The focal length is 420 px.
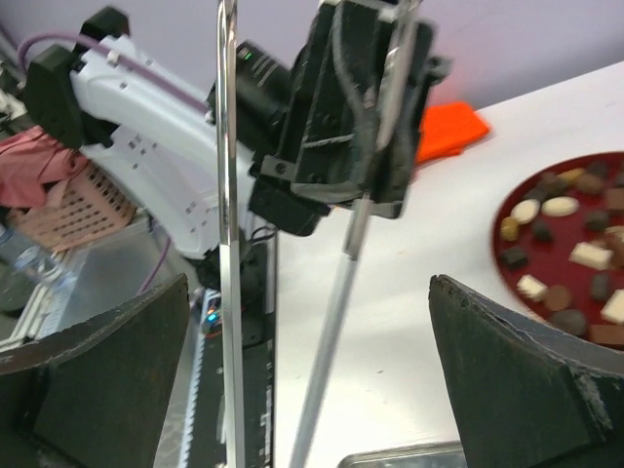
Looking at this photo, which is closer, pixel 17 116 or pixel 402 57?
pixel 402 57

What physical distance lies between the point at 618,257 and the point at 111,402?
56.5 cm

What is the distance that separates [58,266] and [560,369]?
1.050 metres

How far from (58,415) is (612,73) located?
89.3 cm

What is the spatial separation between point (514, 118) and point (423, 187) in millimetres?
205

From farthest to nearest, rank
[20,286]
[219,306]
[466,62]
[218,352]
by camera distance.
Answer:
[20,286], [466,62], [219,306], [218,352]

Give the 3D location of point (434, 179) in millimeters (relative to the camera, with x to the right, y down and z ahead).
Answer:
(203, -90, 701)

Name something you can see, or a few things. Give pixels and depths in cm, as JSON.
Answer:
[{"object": "chocolate", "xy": [604, 255], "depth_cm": 49.2}]

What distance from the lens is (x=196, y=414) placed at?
22.67 inches

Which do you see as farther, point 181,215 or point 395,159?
point 181,215

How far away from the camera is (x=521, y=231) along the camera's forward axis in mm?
568

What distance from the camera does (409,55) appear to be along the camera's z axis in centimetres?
20.2

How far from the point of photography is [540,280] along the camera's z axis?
0.515 meters

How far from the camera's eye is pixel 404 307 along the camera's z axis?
56.8 cm

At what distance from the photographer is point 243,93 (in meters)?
0.287

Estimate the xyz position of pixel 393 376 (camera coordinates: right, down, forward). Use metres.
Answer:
(0.099, 0.174, 0.513)

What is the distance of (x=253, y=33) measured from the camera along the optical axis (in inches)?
27.56

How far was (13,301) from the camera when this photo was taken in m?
1.225
